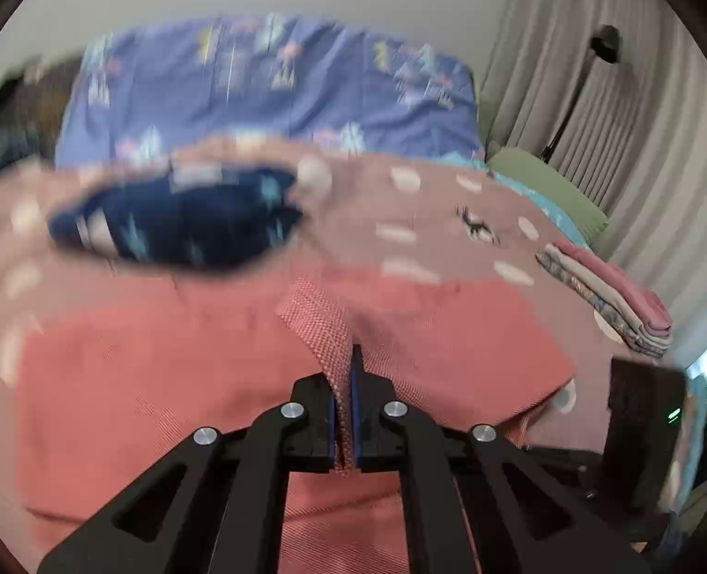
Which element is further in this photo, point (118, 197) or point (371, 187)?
point (371, 187)

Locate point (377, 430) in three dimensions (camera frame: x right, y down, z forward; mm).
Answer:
(7, 44, 78)

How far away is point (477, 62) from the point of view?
3.345ft

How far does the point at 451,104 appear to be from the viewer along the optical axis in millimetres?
879

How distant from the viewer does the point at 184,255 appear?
241 millimetres

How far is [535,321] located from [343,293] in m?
0.197

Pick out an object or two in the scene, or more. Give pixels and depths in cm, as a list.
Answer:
- polka-dot bedcover (441, 199): 54.8 cm

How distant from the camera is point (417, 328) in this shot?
220mm

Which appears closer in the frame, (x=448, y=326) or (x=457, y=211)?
(x=448, y=326)

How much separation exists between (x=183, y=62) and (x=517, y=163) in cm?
124.5

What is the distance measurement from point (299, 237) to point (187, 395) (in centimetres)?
24.9

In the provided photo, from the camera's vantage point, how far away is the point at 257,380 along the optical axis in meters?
0.174

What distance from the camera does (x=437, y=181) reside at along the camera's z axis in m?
0.587

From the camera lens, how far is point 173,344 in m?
0.173

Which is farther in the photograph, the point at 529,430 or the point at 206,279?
the point at 206,279

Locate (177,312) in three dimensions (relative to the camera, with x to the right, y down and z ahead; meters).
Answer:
(-0.138, 0.021, 0.192)

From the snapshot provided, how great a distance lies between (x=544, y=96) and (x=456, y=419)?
1.408 meters

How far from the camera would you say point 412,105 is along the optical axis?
0.836 meters
